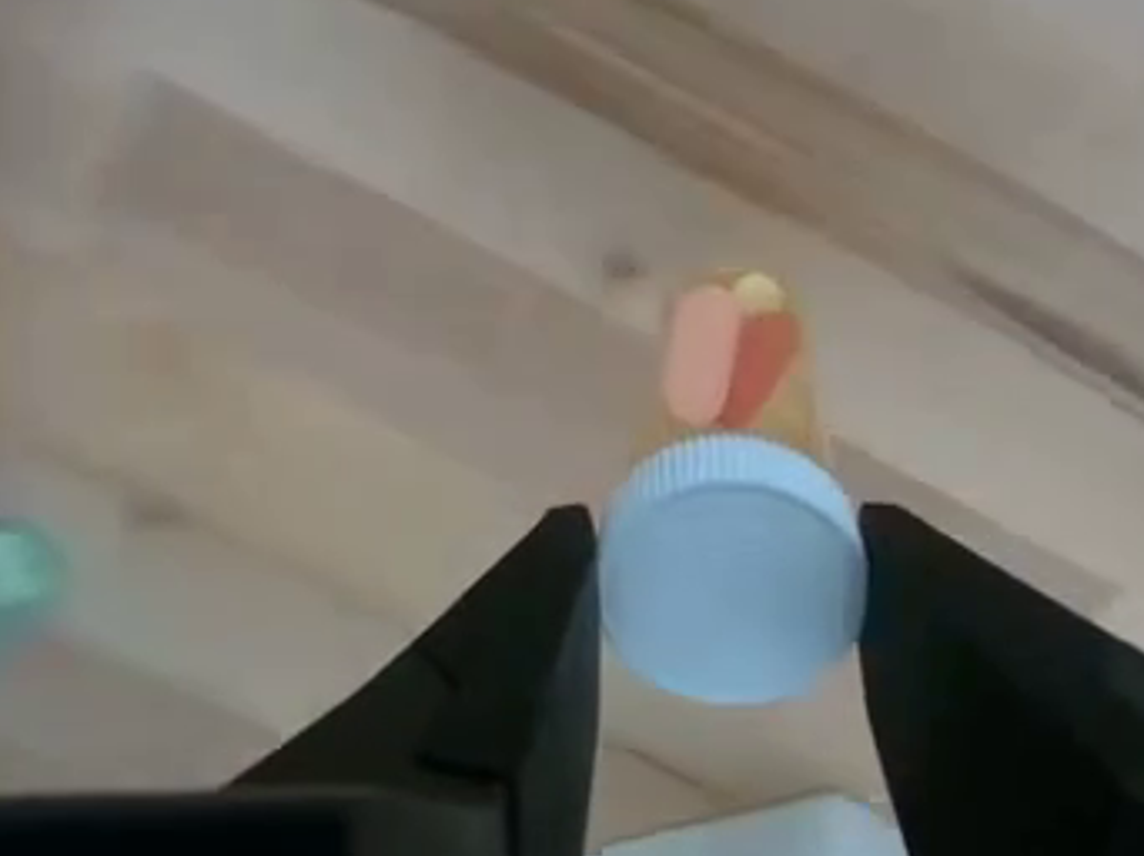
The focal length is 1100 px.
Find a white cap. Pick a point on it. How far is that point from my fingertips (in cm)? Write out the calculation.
Where the fingertips would meet: pixel (752, 567), depth: about 10.9 cm
White cap: pixel (734, 543), depth: about 9.6 cm
Ahead = object depth - fingertip depth = 9.6 - 10.9 = -1.3 cm
Right of the fingertips: about -0.3 cm
Down from the fingertips: about -0.4 cm
Total distance = sqrt(ahead^2 + right^2 + down^2) = sqrt((-1.3)^2 + (-0.3)^2 + (-0.4)^2) = 1.4 cm
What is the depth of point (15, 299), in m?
0.219
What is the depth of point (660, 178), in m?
0.199
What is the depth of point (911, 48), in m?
0.186
